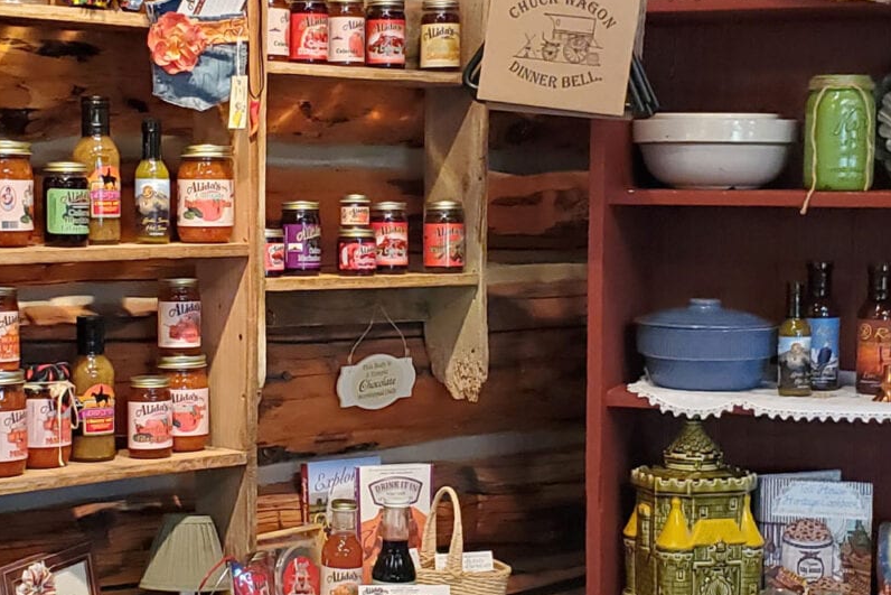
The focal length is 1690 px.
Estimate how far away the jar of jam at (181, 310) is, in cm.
251.6
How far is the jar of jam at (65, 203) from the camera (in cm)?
234.0
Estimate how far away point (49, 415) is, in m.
2.36
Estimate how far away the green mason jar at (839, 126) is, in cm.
258.4
